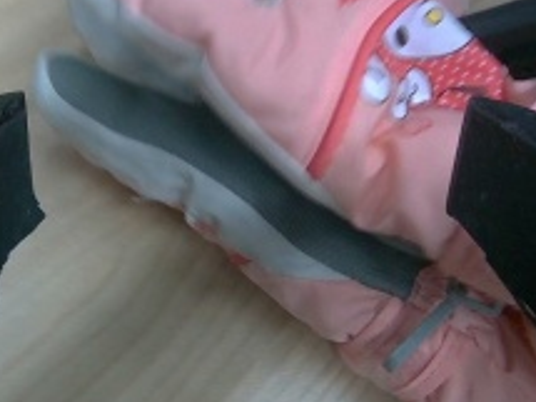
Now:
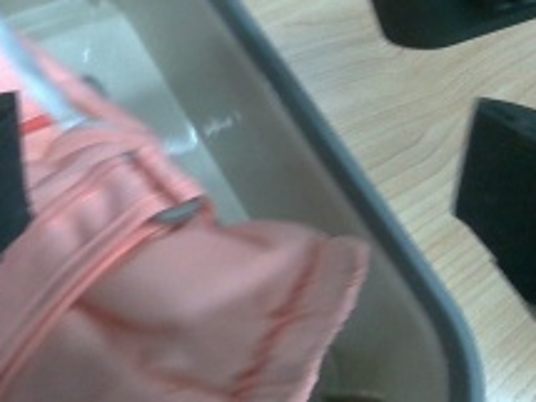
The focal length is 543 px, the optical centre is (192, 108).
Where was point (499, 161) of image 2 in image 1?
on the gripper
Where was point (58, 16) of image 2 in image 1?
out of view
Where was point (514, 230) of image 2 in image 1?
on the gripper
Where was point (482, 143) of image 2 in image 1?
on the gripper
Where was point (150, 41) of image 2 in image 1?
out of view
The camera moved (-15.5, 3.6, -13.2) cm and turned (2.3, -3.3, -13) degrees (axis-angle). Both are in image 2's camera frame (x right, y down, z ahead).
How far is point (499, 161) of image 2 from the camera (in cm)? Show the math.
Same point in image 1: it moves with the camera, so can't triangulate
Estimated depth ≈ 8.5 cm
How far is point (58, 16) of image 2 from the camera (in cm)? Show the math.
Same point in image 1: out of view, so can't triangulate
Estimated depth ≈ 30.0 cm
